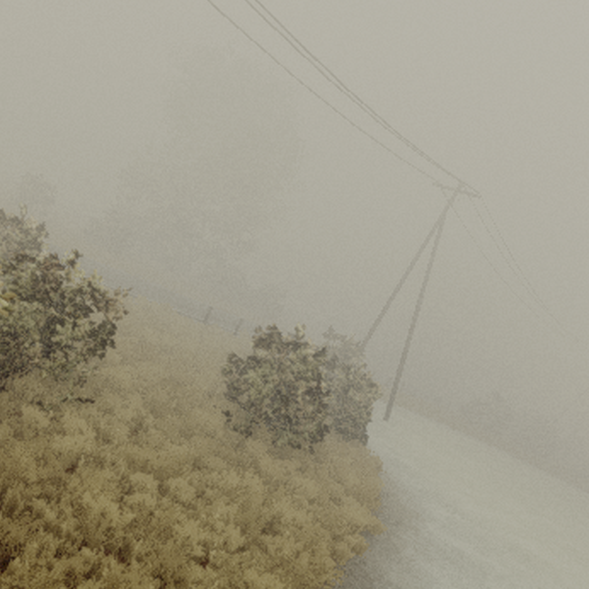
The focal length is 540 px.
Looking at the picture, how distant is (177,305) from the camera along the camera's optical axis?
97.5 feet

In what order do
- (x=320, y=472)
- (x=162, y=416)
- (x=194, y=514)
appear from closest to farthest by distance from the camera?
1. (x=194, y=514)
2. (x=162, y=416)
3. (x=320, y=472)

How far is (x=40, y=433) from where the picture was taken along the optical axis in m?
7.49

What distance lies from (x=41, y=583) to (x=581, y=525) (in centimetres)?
3110

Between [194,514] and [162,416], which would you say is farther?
[162,416]

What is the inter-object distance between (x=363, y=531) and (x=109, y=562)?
23.1ft

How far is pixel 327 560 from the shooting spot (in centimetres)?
746

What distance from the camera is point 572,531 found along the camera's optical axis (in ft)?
83.7

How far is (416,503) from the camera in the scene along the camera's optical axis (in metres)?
15.7

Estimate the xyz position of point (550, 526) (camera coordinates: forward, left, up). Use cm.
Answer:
(2396, -1102, -1021)

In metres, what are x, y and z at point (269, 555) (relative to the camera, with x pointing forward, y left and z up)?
(8.01, 0.38, -4.10)

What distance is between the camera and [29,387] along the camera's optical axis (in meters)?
8.52

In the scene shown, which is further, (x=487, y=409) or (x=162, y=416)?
(x=487, y=409)

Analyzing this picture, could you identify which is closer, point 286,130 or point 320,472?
point 320,472

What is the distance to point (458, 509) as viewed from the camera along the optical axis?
17862 millimetres

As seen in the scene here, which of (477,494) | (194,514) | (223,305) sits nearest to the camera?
(194,514)

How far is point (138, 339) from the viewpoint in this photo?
52.3 ft

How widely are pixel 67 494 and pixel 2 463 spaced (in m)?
0.87

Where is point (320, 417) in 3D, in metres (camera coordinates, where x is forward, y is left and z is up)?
(13.28, -0.61, -3.08)

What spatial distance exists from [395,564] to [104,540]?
6640 millimetres
